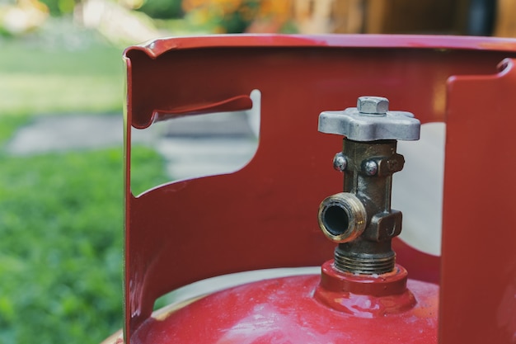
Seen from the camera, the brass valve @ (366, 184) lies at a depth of 74 centimetres.
